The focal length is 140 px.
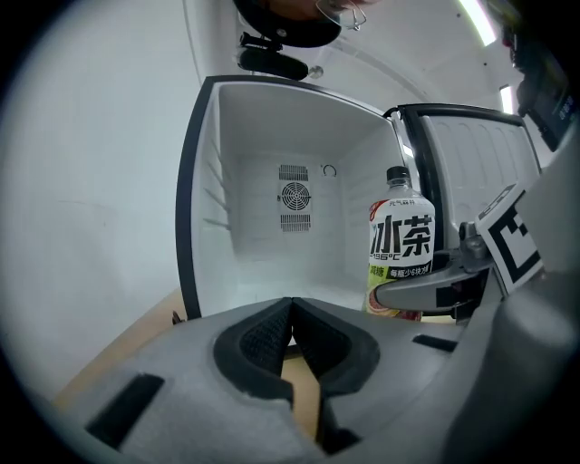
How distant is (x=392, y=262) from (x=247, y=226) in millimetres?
329

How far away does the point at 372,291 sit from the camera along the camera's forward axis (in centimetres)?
13.6

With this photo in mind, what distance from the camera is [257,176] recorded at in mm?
366

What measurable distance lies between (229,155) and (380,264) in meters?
0.347

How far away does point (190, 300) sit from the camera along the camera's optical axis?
0.457ft

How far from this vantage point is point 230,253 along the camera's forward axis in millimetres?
307

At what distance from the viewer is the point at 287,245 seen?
38.6 cm

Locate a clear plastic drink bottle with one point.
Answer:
(401, 244)

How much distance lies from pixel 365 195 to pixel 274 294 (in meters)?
0.360

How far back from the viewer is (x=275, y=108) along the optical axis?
8.40 inches

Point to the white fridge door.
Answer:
(480, 163)

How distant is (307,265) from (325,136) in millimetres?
361

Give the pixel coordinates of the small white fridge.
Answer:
(264, 136)

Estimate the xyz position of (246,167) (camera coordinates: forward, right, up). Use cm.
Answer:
(35.8, -12.6, 18.2)

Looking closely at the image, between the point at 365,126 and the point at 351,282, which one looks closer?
the point at 365,126

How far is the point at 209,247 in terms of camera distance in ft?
0.614

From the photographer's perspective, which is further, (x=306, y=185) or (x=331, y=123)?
(x=306, y=185)

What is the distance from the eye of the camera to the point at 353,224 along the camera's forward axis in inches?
15.54

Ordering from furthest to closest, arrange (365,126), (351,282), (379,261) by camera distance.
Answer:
(351,282), (365,126), (379,261)

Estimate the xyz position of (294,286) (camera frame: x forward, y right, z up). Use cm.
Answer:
(37.3, 1.3, -15.9)
